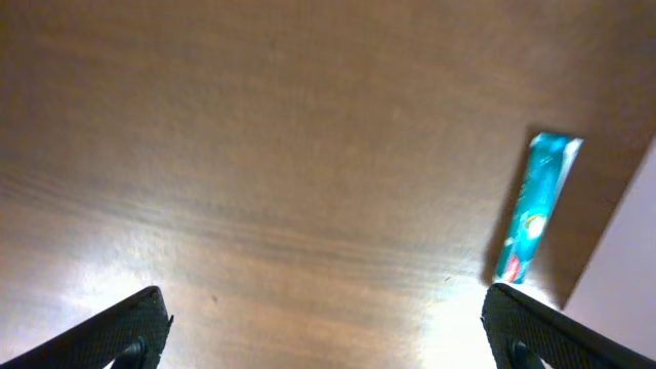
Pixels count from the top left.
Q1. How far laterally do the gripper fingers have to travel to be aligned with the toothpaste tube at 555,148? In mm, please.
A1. Right by 175 millimetres.

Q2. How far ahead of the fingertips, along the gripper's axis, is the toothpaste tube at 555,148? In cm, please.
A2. 17.1 centimetres.

